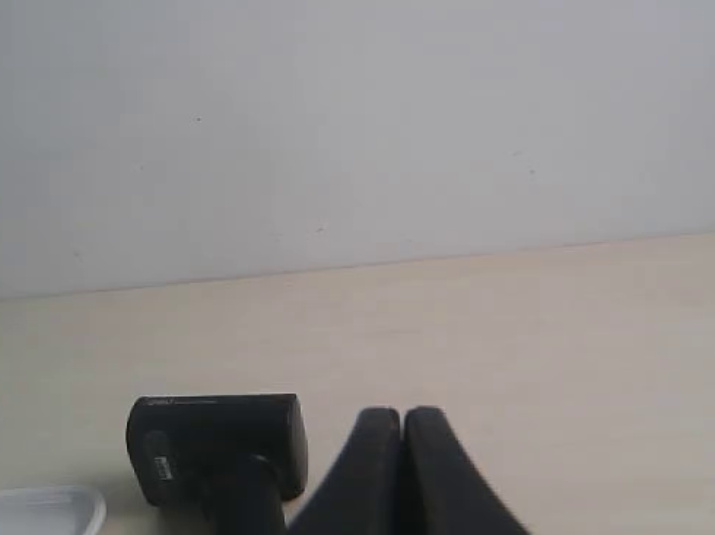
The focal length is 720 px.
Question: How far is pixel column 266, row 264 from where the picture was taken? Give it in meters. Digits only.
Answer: 0.695

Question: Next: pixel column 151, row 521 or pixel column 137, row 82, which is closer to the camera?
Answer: pixel column 151, row 521

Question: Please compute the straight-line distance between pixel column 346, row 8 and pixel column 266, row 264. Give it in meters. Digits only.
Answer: 0.250

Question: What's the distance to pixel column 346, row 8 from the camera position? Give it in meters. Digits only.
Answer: 0.575

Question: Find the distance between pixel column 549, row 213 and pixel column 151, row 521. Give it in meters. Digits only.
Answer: 0.417

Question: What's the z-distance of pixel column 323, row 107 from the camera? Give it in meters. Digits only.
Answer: 0.616

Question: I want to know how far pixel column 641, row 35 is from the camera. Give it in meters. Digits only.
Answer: 0.568

